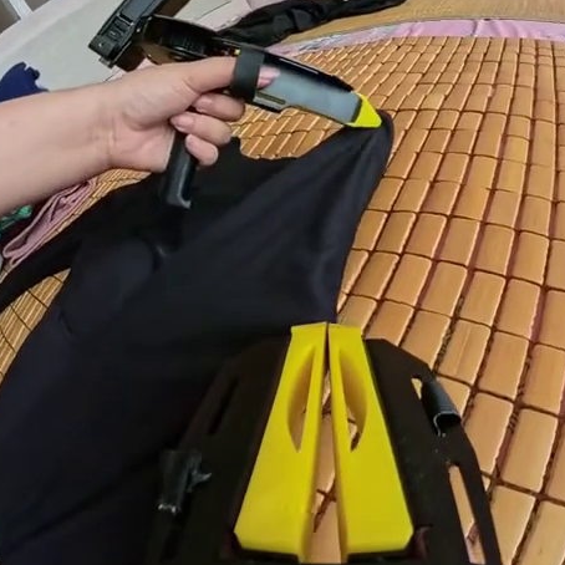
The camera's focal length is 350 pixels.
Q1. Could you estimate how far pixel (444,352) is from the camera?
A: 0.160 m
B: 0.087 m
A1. A: 0.160 m

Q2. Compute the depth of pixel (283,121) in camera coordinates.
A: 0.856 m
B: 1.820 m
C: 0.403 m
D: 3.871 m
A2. C: 0.403 m

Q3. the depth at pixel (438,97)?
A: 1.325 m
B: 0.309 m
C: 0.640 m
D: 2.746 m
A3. B: 0.309 m

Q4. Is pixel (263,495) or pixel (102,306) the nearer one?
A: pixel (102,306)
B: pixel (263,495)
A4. B: pixel (263,495)

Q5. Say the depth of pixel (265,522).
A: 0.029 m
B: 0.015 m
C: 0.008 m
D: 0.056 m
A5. D: 0.056 m

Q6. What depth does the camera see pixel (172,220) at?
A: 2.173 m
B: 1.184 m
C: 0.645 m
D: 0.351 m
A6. D: 0.351 m

